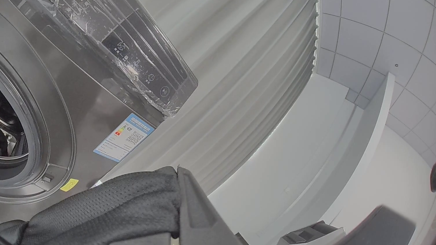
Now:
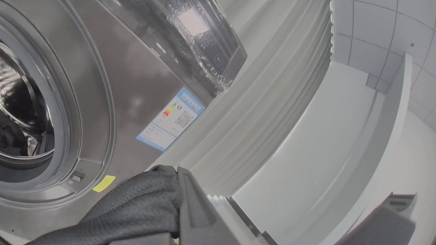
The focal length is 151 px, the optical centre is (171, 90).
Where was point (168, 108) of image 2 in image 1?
[119, 129]
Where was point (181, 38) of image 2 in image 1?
[126, 76]
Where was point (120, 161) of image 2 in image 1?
[81, 168]
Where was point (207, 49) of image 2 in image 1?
[152, 83]
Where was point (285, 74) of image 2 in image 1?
[262, 85]
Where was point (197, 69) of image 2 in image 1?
[143, 99]
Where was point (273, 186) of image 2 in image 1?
[246, 190]
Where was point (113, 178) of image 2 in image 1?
[76, 181]
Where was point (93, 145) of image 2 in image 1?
[58, 154]
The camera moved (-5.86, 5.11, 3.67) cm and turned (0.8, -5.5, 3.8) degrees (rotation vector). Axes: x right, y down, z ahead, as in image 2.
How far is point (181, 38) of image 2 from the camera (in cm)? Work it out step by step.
Same point in image 1: (126, 76)
Lens distortion: small
Corrected for the turn = (126, 76) rotated by (-0.8, 5.5, -3.8) degrees = (141, 81)
Parallax in y = 81 − 38 = 43 px
Pixels from centre = 81 − 90 = -9 px
Depth = (focal length × move down − pixels from centre × move ahead) / parallax = (151 × 5.11 − (-9) × 3.67) / 43 = (771.61 − (-33.03)) / 43 = 804.64 / 43 = 18.7 cm
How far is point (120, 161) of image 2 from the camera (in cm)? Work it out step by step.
Same point in image 1: (81, 168)
Lens distortion: too large to triangulate
Depth by eye ≈ 23.4 cm
